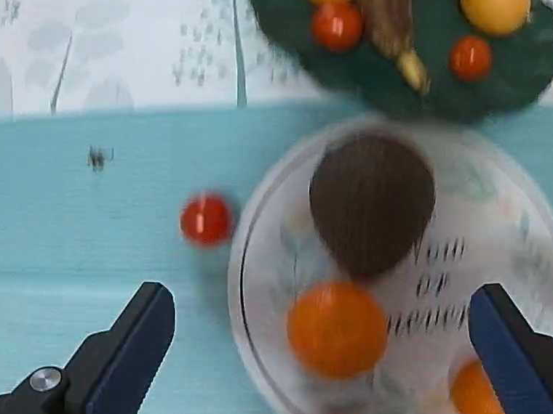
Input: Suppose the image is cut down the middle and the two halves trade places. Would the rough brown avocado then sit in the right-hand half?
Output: No
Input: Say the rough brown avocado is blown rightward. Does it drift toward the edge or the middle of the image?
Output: The edge
